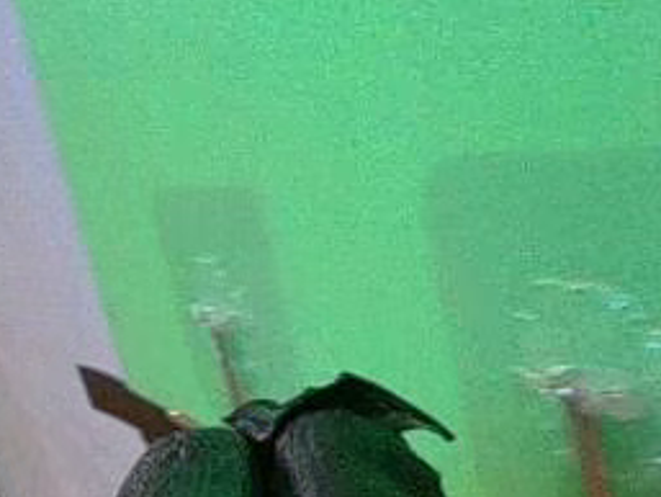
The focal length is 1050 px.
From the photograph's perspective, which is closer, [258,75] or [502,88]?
[502,88]

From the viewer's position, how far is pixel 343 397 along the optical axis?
0.110 metres

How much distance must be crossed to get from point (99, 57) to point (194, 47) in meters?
0.056

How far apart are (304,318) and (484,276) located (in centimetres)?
5.7

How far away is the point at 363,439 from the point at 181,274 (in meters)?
0.146

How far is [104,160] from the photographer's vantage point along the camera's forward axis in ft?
0.855

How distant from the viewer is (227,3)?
0.587 feet

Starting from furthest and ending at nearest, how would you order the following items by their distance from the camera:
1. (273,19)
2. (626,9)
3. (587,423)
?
(273,19), (587,423), (626,9)

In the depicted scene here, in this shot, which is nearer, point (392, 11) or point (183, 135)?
point (392, 11)

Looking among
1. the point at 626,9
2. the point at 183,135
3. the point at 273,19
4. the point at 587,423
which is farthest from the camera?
the point at 183,135

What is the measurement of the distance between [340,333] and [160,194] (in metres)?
0.073

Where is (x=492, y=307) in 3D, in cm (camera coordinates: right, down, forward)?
(2.0, 0.8, 14.0)

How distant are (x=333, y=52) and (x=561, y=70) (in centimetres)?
4.5

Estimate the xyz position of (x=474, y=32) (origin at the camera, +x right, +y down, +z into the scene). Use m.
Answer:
(0.016, -0.025, 0.128)

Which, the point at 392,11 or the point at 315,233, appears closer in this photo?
the point at 392,11

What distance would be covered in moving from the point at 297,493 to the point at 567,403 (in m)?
0.059

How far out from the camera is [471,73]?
0.131 m

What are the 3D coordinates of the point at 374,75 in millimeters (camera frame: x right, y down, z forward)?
(5, -23, 148)

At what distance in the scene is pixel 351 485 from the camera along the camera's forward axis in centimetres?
8.2

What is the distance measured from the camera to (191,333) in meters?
0.243

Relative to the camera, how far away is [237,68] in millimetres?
182

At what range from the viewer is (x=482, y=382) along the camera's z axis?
14.6 centimetres

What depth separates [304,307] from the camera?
188mm
